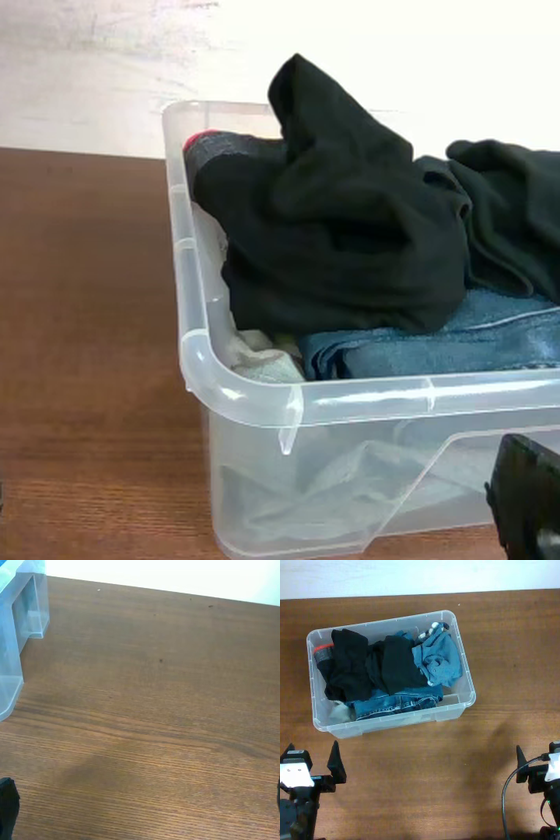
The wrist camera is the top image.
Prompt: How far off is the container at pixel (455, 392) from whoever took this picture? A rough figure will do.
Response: 158 mm

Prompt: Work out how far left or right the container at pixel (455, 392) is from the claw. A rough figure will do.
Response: right by 64 mm

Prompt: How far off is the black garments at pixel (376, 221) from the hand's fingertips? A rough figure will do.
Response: 151 mm

